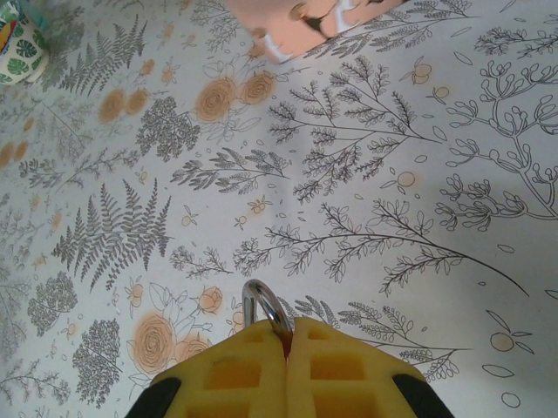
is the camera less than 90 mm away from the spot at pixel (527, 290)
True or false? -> false
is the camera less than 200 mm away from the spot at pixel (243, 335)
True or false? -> true
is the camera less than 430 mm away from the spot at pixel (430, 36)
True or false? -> true
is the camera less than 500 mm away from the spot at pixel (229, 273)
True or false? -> true
